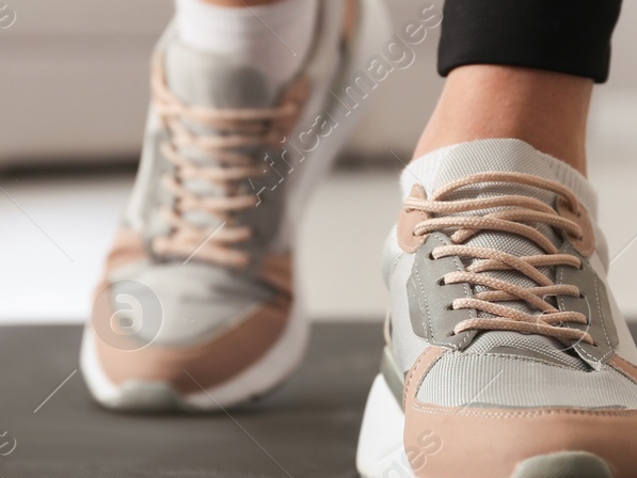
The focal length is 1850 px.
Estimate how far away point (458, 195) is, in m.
0.646
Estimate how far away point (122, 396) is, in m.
0.772
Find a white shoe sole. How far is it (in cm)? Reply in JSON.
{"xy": [299, 319], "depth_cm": 80.9}
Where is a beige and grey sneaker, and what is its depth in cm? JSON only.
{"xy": [227, 211], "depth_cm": 79.8}
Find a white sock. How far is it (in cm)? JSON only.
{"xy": [250, 26], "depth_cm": 81.6}
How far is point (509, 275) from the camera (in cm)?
63.5
